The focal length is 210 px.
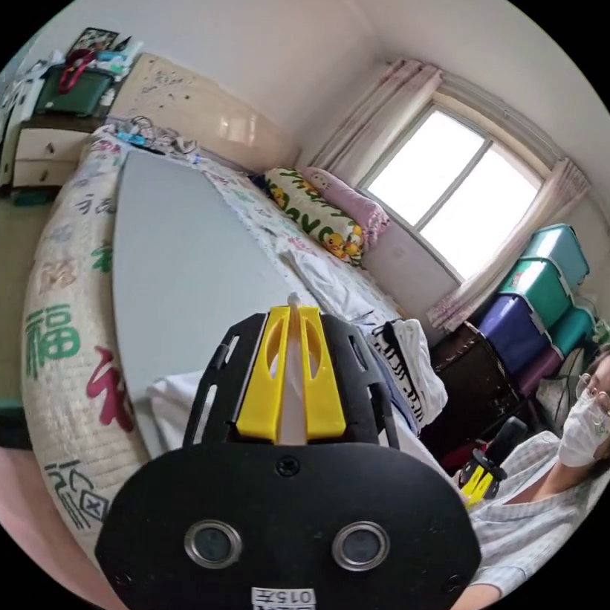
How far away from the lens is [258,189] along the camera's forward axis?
1748 mm

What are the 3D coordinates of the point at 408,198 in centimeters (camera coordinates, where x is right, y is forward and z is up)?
(122.3, 209.4, 122.9)

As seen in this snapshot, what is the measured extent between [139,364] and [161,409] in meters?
0.074

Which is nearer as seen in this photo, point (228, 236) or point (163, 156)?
point (228, 236)

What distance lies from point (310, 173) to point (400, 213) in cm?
114.8

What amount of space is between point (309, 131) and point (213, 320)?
119.65 inches

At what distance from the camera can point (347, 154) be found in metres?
2.028

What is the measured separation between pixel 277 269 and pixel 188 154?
1320mm

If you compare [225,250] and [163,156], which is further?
[163,156]

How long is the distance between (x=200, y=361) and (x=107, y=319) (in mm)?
174

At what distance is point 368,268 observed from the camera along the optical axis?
2.183 m

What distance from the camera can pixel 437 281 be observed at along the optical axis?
1834 mm

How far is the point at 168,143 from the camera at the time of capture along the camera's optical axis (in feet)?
3.325

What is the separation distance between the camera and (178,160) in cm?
105.5

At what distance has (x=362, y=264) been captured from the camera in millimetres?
2201

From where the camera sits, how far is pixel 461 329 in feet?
4.726

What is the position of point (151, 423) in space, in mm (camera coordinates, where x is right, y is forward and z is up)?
(-184, 186, -146)

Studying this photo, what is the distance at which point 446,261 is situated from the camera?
1.835 meters

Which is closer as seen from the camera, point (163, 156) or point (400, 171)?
point (163, 156)

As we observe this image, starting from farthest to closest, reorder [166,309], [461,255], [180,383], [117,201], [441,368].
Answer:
[461,255], [441,368], [117,201], [166,309], [180,383]

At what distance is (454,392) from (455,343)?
37.9 cm

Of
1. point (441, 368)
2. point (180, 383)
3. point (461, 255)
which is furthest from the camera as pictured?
point (461, 255)

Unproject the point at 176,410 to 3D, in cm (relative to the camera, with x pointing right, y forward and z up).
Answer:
(-16.2, 21.4, -13.6)
